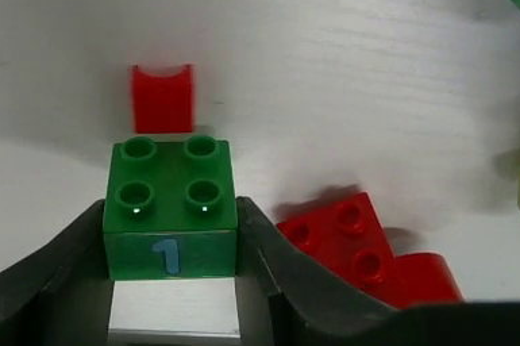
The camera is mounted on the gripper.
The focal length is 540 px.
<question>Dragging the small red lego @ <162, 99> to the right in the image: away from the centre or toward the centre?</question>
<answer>Toward the centre.</answer>
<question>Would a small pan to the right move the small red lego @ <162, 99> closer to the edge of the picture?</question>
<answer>Yes.</answer>
